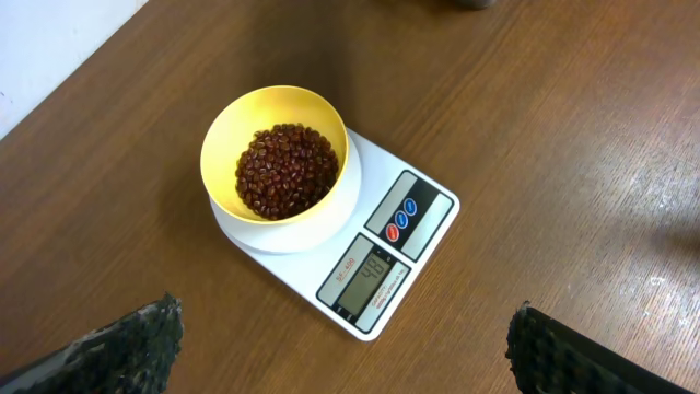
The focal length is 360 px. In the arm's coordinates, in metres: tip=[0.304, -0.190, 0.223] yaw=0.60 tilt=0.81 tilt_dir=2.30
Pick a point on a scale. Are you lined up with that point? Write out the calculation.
Scale: at (373, 173)
Where the gripper would land if lowered straight down: (382, 326)
Error right in the picture ≈ -0.005 m
Error up in the picture ≈ 0.134 m
Picture right, in the arm's axes = (cos(yaw), sin(yaw)) = (cos(0.60), sin(0.60)) = (0.825, 0.565)
Picture up, in the arm's axes = (-sin(yaw), cos(yaw)) = (-0.565, 0.825)
Move = error right * picture right + error up * picture up = -0.005 * (0.825, 0.565) + 0.134 * (-0.565, 0.825) = (-0.080, 0.108) m
New position = tip + move = (0.304, -0.190) + (-0.080, 0.108) = (0.224, -0.082) m
Length of the move = sqrt((-0.080)^2 + 0.108^2) = 0.134 m
Lined up (within 0.02 m)? 0.134 >= 0.02, so no
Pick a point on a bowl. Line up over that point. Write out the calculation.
Bowl: at (233, 129)
Where the gripper would land if lowered straight down: (382, 326)
Error right in the picture ≈ -0.124 m
Error up in the picture ≈ 0.160 m
Picture right, in the arm's axes = (cos(yaw), sin(yaw)) = (cos(0.60), sin(0.60)) = (0.825, 0.565)
Picture up, in the arm's axes = (-sin(yaw), cos(yaw)) = (-0.565, 0.825)
Move = error right * picture right + error up * picture up = -0.124 * (0.825, 0.565) + 0.160 * (-0.565, 0.825) = (-0.193, 0.062) m
New position = tip + move = (0.304, -0.190) + (-0.193, 0.062) = (0.111, -0.128) m
Length of the move = sqrt((-0.193)^2 + 0.062^2) = 0.203 m
Lined up to begin with (within 0.02 m)? 0.203 >= 0.02, so no
